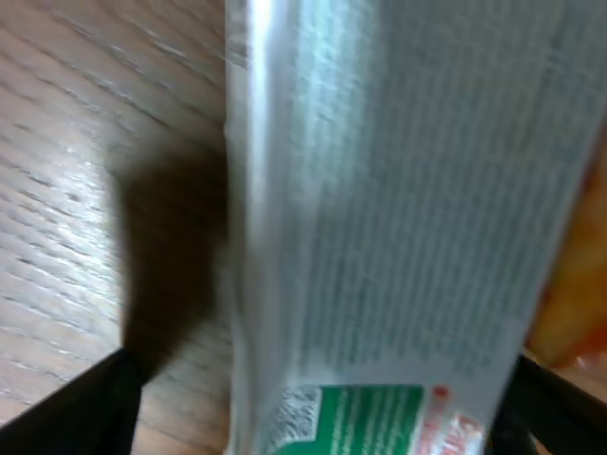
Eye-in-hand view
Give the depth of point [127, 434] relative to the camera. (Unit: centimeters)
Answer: 8.1
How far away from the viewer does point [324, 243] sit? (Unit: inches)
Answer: 2.4
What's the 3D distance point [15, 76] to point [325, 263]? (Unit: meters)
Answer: 0.062
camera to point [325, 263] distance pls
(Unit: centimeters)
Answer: 6.2
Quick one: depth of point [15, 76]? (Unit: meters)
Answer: 0.069
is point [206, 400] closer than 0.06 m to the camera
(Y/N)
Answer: N.
